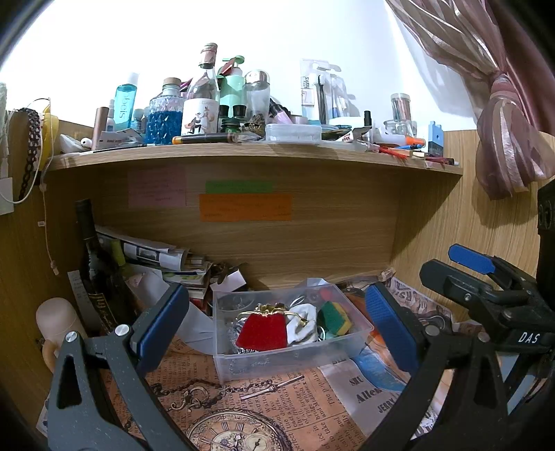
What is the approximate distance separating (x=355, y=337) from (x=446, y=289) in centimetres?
24.1

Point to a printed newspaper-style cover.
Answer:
(278, 409)

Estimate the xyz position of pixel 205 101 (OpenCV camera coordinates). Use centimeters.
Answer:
(-9.4, -16.1, 23.3)

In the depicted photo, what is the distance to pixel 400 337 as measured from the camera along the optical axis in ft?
0.222

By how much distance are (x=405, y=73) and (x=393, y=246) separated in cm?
53.9

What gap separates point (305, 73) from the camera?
0.371m

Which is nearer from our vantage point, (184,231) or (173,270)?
(173,270)

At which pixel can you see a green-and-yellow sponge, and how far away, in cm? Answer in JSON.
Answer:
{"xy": [335, 319], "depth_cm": 32.6}

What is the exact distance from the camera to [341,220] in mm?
514

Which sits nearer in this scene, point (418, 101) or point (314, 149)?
point (314, 149)

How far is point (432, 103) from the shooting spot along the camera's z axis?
1.247 ft

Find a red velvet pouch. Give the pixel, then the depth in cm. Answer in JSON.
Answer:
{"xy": [263, 333], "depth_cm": 29.6}

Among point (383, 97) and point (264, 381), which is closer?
point (264, 381)

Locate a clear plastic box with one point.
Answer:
(278, 361)

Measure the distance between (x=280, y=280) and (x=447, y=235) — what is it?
0.420m

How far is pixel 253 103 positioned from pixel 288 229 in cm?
28.7

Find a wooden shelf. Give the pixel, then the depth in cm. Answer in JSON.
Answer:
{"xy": [243, 153], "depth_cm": 23.1}

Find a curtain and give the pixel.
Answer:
(503,139)

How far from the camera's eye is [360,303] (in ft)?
1.576

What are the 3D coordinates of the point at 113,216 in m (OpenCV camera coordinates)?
(-0.391, -0.019, 0.398)

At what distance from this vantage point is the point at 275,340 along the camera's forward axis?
283mm

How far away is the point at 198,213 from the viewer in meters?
0.446

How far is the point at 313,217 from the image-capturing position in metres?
0.498
